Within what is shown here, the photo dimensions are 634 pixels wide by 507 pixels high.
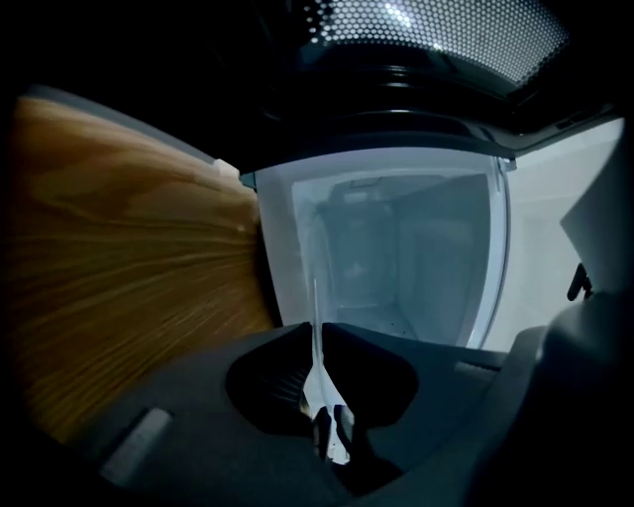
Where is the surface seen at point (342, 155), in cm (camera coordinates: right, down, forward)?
(1.6, -6.3, 8.7)

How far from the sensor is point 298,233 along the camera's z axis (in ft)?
0.335

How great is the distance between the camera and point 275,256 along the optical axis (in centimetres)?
10.6

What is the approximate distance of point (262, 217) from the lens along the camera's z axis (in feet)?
0.333

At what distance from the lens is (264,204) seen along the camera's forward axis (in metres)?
0.100

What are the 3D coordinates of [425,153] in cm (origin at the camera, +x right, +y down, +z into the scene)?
(7.7, -7.1, 8.2)

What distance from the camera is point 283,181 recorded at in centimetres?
9.5

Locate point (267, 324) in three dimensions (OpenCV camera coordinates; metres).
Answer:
(-0.045, 0.065, 0.124)

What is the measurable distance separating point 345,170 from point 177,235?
0.342ft

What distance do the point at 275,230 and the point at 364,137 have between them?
8.2 cm

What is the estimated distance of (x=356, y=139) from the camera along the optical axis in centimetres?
7.3

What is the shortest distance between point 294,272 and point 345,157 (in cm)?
8.7

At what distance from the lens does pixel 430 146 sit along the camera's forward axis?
75 millimetres

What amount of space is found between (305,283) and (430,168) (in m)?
0.127

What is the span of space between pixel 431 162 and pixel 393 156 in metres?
0.031

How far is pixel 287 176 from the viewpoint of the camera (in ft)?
0.308

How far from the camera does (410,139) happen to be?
0.071 m
